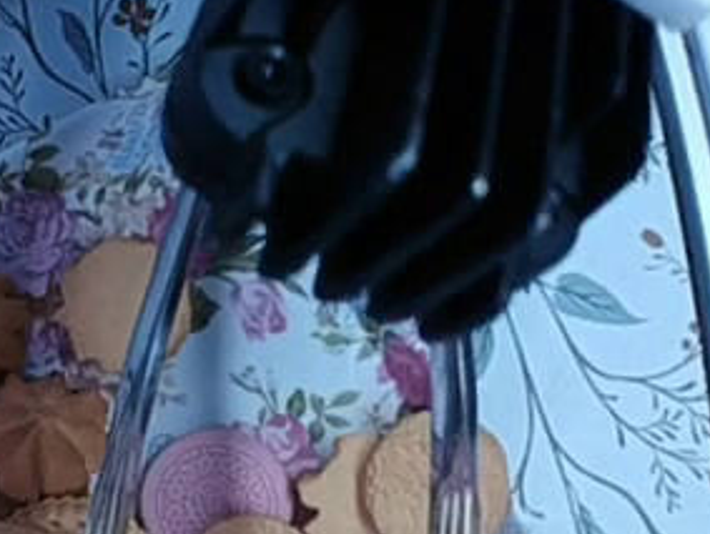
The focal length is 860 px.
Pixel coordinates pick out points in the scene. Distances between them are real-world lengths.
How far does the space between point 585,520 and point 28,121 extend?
22.5cm

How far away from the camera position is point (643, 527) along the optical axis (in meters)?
0.26

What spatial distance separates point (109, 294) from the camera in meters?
0.24

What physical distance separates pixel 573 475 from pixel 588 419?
0.061 feet

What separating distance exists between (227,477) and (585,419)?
11.5 centimetres

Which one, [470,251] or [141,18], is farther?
[141,18]

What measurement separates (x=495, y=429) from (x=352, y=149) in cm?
22.4

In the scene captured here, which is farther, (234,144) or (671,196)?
(671,196)

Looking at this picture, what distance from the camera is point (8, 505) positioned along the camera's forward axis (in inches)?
8.92

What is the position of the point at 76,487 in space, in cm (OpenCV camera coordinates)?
(-7.7, 6.3, 22.7)

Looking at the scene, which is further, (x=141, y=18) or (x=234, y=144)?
(x=141, y=18)

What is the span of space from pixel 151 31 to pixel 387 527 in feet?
0.59

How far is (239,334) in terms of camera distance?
0.853ft

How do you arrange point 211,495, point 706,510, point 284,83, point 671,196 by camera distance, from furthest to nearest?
1. point 671,196
2. point 706,510
3. point 211,495
4. point 284,83

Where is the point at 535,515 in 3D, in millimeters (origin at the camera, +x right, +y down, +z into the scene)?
(57, 79, 261)

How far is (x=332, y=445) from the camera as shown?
256 mm

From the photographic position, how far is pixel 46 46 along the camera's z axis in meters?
0.28

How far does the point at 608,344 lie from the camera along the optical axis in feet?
0.90

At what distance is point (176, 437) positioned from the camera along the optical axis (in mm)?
251

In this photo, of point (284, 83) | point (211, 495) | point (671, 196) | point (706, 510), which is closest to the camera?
point (284, 83)

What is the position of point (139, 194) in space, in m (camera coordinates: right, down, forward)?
(-0.069, -0.023, 0.266)

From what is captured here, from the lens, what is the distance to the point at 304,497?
238mm

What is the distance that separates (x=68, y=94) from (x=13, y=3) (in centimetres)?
4.3
